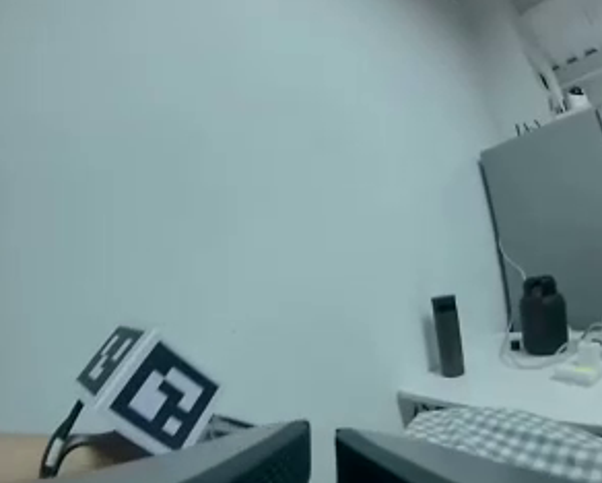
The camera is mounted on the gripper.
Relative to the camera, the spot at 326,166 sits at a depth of 76.5 centimeters.
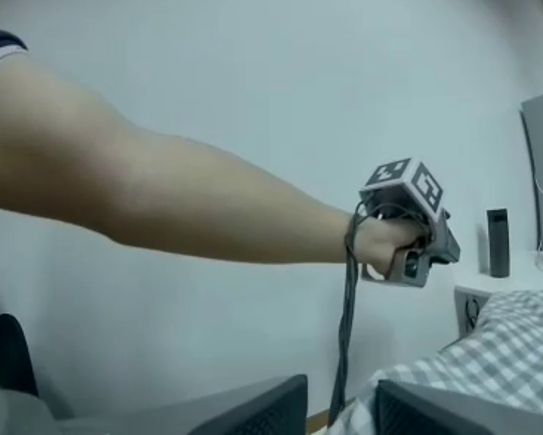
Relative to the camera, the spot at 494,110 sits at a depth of 60.9 centimeters.
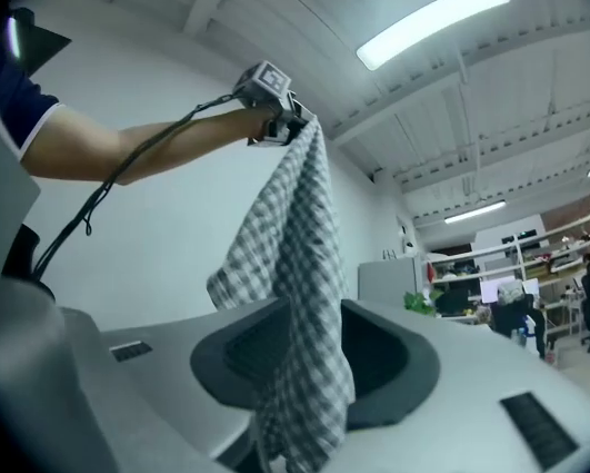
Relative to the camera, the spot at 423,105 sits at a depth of 105.4 centimeters.
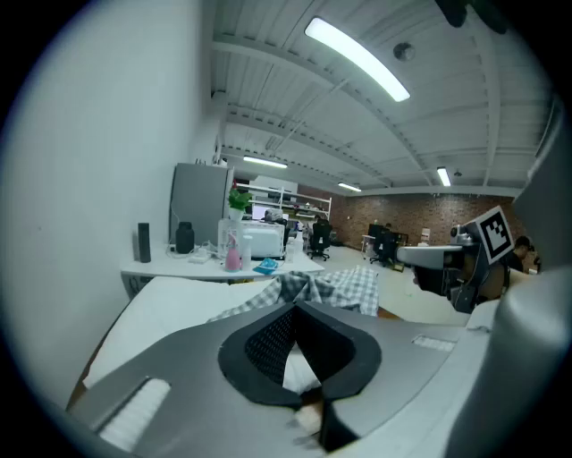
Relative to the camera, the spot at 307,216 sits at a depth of 447.1 centimeters.
